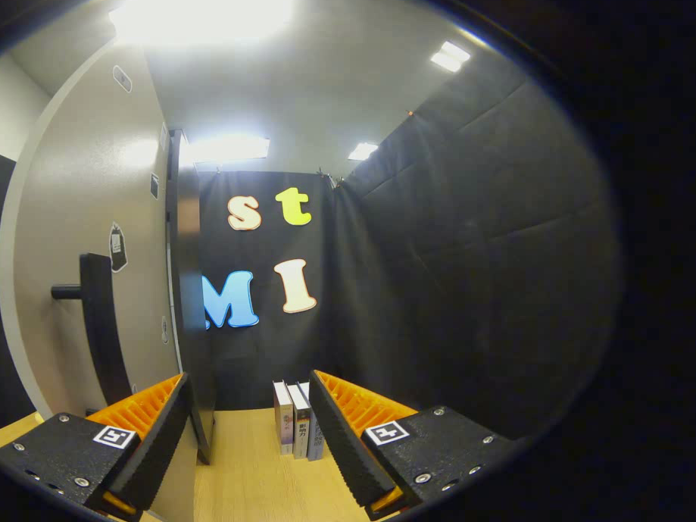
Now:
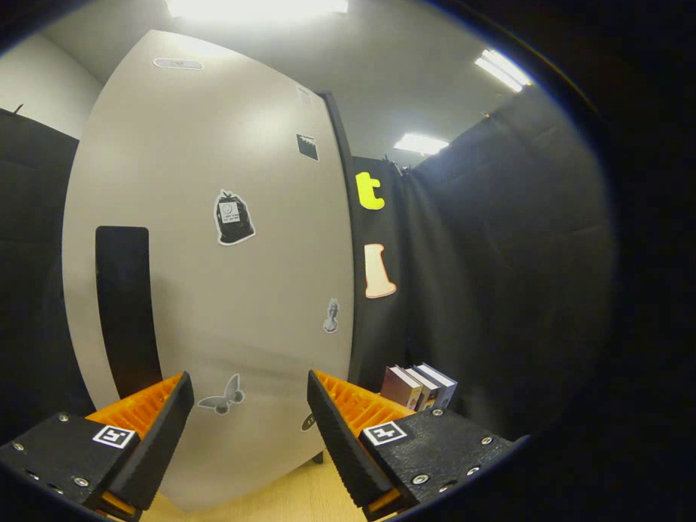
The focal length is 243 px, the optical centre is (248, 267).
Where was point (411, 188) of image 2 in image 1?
[340, 199]
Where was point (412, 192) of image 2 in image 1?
[341, 204]
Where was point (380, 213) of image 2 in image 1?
[306, 228]
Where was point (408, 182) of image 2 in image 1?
[338, 194]
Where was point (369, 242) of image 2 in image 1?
[290, 258]
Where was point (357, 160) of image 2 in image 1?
[290, 176]
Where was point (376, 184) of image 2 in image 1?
[303, 199]
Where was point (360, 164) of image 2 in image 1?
[293, 179]
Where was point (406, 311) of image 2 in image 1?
[328, 324]
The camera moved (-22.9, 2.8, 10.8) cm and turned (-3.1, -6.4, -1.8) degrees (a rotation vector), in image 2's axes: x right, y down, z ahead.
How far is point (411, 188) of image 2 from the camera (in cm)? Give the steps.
Same point in image 1: (340, 199)
Lens distortion: too large to triangulate
Depth by eye ≈ 107.2 cm
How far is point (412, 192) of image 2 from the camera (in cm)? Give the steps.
Same point in image 1: (341, 204)
Lens distortion: too large to triangulate
Depth by eye ≈ 106.5 cm
